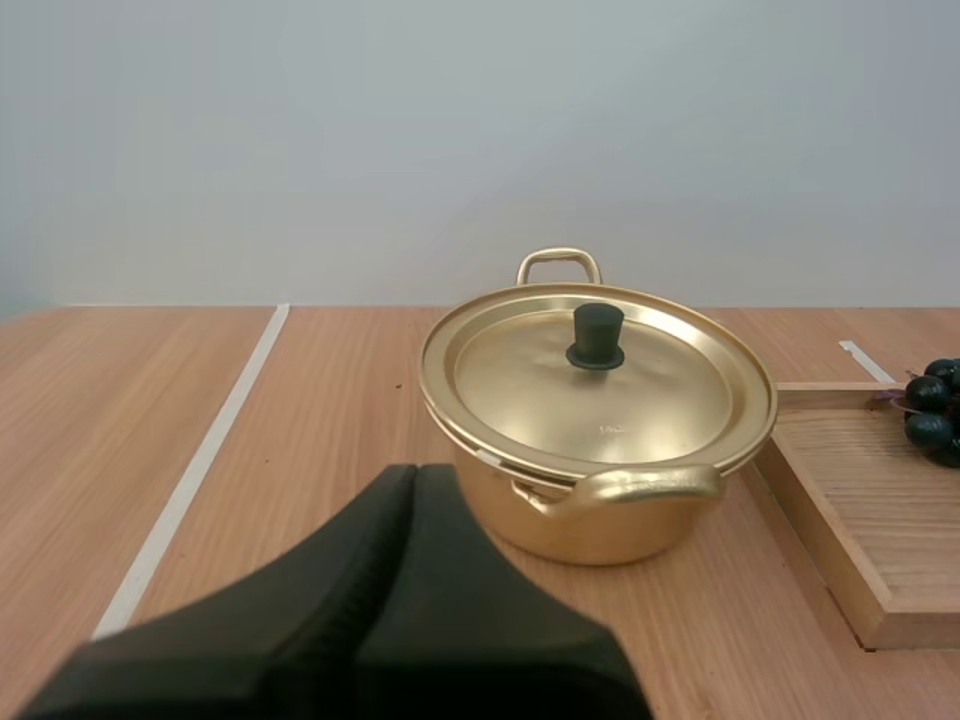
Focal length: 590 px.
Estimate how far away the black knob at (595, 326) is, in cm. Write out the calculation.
Actual size ≈ 3.2 cm
Edge pixels: (595, 302), (595, 369)
Apparent size = 369 - 302 = 67 px
Depth = focal length × actual size / apparent size = 590 × 3.2 / 67 = 28.2 cm
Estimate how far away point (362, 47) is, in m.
0.385
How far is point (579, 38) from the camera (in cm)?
38.6
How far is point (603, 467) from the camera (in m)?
0.220
